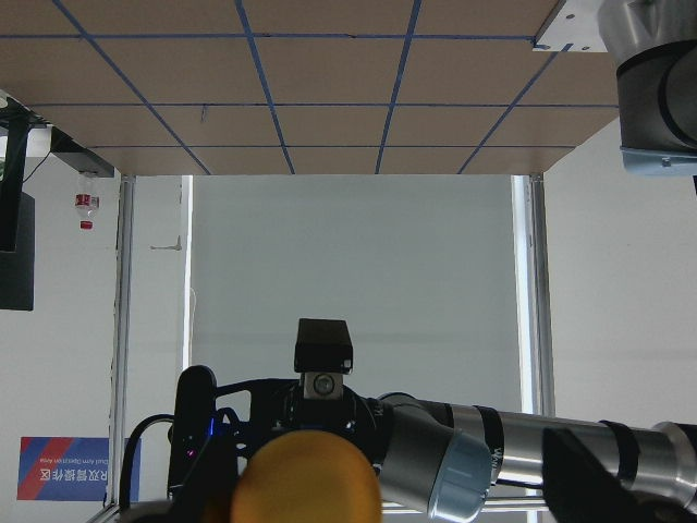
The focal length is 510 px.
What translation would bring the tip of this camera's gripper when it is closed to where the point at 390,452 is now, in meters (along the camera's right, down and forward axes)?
(0.020, 0.098, 0.252)

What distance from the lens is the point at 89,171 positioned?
1.43 m

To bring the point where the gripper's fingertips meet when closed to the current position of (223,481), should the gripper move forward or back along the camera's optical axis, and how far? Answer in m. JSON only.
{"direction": "back", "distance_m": 0.031}

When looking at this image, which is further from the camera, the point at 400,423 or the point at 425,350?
the point at 425,350

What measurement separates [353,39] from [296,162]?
606 millimetres

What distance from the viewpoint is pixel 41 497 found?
2.40 meters

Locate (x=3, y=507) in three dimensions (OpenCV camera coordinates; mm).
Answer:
(-1654, 1171, 2388)

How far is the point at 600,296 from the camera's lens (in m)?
2.53

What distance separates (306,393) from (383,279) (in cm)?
237.7

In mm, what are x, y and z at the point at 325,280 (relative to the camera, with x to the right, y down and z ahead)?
(-131, 97, 2585)

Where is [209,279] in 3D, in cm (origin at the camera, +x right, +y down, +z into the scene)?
(-71.7, 9.1, 257.4)

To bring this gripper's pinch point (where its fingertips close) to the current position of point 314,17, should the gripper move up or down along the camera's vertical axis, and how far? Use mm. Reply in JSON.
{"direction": "up", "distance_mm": 400}

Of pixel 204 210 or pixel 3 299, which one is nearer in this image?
pixel 3 299

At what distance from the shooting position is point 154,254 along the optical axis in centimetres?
257.7

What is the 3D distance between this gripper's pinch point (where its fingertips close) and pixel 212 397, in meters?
0.19

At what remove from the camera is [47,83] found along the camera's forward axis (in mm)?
888

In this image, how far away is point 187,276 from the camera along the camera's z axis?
2.57m

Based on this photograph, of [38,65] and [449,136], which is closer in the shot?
[38,65]

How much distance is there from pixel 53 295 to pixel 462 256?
6.777ft

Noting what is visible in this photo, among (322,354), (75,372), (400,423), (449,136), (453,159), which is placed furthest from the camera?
(75,372)

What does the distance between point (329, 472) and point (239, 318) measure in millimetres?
2497

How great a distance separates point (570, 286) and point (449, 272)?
599 millimetres

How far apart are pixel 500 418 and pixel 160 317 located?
227.8 cm

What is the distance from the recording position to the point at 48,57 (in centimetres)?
80.1

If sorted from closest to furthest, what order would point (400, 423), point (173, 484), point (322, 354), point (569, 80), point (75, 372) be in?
point (322, 354)
point (173, 484)
point (400, 423)
point (569, 80)
point (75, 372)

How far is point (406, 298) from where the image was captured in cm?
258.3

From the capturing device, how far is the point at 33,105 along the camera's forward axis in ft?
3.19
